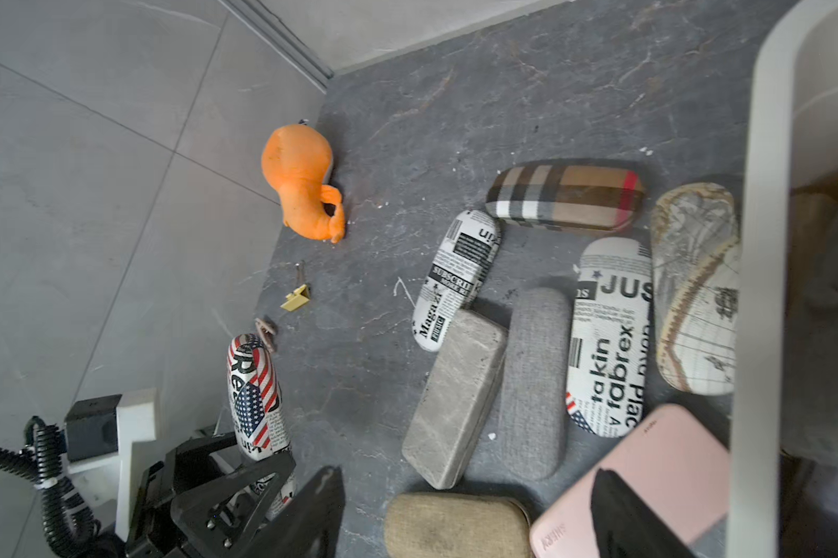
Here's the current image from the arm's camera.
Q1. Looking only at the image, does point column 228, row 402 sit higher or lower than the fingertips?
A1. higher

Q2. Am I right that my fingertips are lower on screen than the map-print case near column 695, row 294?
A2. yes

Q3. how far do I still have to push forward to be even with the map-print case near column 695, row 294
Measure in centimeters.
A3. 17.4 centimeters

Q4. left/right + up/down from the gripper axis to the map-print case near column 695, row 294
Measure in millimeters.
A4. 169 millimeters right, then 38 millimeters down

